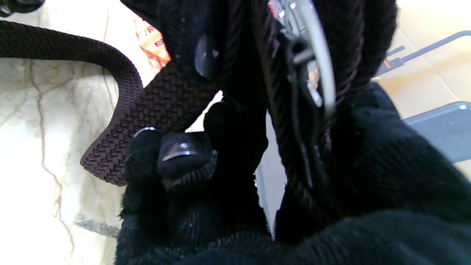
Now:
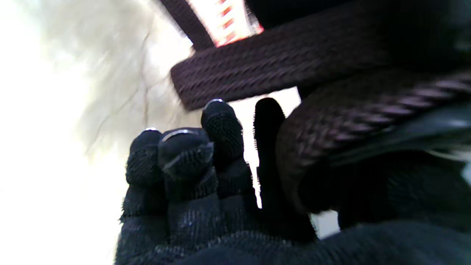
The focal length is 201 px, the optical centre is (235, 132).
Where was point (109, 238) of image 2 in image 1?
out of view
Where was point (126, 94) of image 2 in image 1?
[9, 103]
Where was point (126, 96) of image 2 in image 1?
[9, 106]
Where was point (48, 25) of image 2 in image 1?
out of view
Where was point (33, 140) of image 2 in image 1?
out of view
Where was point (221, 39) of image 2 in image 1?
[143, 31]
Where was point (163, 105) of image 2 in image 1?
[67, 110]
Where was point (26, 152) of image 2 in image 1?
out of view
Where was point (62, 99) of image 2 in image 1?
out of view
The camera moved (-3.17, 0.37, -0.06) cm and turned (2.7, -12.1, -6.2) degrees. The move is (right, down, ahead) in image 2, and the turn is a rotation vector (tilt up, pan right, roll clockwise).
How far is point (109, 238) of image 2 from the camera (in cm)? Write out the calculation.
Same point in image 1: out of view, so can't triangulate
Estimated depth ≈ 13.5 cm
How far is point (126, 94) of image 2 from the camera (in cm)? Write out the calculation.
Same point in image 1: (9, 103)
Lens distortion: too large to triangulate
Estimated depth ≈ 17.4 cm
